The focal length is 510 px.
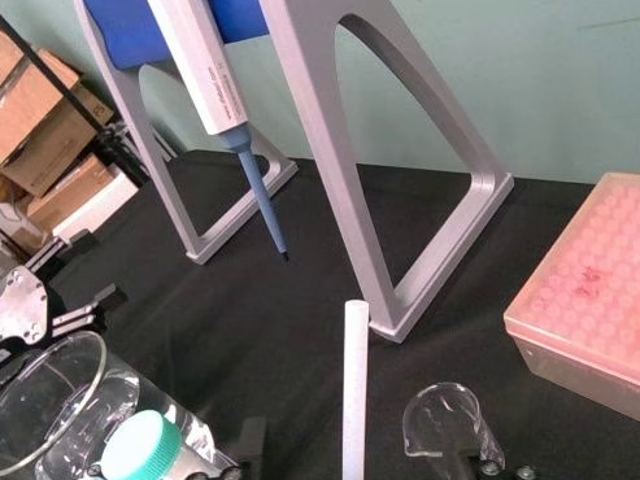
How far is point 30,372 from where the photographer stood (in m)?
0.329

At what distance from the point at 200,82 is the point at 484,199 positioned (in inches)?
8.61

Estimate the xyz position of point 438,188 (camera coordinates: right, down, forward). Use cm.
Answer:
(10.3, -4.5, 44.7)

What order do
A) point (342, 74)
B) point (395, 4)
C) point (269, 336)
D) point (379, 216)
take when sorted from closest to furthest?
point (269, 336) < point (379, 216) < point (395, 4) < point (342, 74)

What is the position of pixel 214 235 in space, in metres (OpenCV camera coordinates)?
(-0.113, -0.005, 0.553)

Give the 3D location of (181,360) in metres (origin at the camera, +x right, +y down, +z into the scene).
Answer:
(-0.124, 0.107, 0.455)

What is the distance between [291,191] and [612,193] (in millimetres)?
355

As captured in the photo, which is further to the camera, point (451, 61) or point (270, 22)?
point (451, 61)

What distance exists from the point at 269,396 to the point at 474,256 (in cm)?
18.0

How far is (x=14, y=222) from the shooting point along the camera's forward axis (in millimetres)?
2290

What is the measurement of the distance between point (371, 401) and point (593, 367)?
140mm

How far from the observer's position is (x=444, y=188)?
443 mm

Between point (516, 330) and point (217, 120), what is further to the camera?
point (217, 120)

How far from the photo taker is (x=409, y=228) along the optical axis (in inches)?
16.90

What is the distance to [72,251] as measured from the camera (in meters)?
0.444

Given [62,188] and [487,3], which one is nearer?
[487,3]

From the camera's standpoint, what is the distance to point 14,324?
39.6cm

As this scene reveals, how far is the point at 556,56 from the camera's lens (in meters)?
0.608

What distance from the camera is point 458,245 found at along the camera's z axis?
365 millimetres

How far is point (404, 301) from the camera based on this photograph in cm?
34.9

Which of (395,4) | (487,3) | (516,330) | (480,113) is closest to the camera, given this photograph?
(516,330)

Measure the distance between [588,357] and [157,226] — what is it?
575mm

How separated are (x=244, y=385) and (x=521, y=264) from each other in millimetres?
222
